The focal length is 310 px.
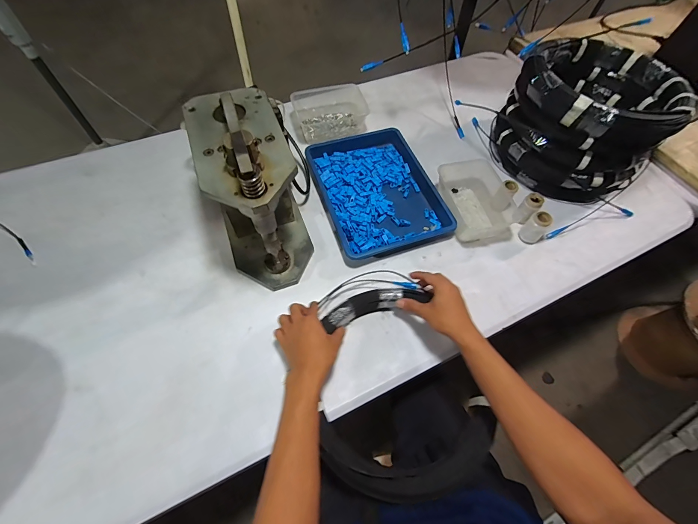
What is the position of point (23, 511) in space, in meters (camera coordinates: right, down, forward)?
(-0.420, 0.322, 0.403)

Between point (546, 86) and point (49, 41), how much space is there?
2668 mm

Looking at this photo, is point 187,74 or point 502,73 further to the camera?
point 187,74

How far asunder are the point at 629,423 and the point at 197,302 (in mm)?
1518

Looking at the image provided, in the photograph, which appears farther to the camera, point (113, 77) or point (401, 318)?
point (113, 77)

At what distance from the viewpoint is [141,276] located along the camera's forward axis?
0.592 meters

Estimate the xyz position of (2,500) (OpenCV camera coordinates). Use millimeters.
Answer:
(-451, 310, 407)

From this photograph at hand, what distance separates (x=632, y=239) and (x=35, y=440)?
1126 millimetres

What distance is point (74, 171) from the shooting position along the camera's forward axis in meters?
0.742

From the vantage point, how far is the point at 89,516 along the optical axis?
0.405 meters

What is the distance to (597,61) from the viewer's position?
702 millimetres

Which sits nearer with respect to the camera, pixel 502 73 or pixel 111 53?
pixel 502 73

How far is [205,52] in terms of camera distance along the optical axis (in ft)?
7.463

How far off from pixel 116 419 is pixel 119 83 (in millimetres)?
2344

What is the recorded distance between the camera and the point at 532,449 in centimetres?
36.3

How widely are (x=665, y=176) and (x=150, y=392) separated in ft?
3.870

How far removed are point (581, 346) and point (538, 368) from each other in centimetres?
20.7

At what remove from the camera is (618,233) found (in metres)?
0.680

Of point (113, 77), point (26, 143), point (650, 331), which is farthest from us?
point (113, 77)

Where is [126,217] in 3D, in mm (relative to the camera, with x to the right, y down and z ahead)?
(-471, -94, 664)

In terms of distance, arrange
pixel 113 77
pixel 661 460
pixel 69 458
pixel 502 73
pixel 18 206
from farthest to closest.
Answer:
1. pixel 113 77
2. pixel 661 460
3. pixel 502 73
4. pixel 18 206
5. pixel 69 458

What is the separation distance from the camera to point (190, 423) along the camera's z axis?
470 millimetres

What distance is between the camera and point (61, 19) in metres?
1.883
